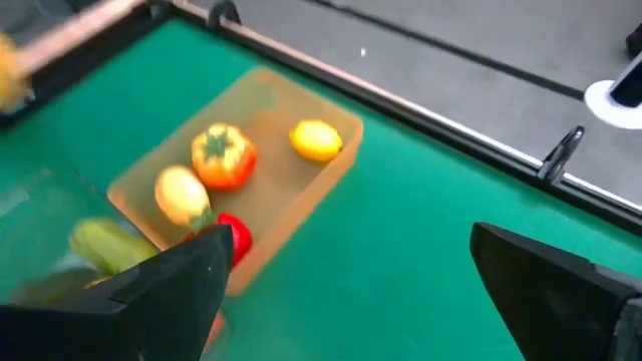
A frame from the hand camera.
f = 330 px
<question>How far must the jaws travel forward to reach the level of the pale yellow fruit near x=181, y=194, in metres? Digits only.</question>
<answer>0.246</answer>
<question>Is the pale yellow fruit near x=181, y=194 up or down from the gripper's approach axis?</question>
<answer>down</answer>
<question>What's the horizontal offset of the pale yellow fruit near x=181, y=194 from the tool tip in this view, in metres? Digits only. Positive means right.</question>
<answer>-0.179</answer>
